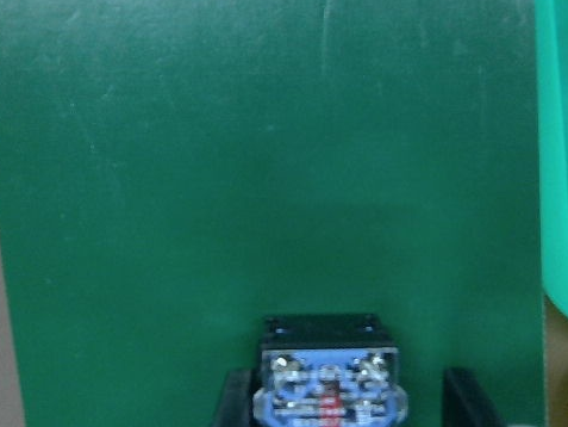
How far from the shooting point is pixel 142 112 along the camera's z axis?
5.81 inches

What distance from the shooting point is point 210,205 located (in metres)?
0.15

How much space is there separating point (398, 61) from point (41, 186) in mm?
101

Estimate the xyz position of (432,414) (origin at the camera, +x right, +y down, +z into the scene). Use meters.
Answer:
(0.043, 0.057, 0.157)

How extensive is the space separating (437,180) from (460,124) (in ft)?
0.05

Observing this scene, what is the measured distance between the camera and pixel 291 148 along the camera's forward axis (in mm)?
148

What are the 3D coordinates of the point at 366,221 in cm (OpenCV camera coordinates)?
(2.3, 0.2, 15.0)

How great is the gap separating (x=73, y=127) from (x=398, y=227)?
91 mm

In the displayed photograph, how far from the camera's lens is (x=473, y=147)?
14.7cm

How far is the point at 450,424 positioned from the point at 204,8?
4.80 inches

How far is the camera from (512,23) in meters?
0.14

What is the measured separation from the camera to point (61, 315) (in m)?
0.15

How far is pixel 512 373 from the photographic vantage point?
15.5 cm

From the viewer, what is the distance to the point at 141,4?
0.474 ft

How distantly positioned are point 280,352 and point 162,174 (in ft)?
0.18

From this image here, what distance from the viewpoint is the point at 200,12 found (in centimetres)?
14.4

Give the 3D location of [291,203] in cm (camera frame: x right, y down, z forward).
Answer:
(0.2, -0.3, 15.0)

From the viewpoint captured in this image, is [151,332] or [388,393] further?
[151,332]

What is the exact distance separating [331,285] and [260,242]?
23mm
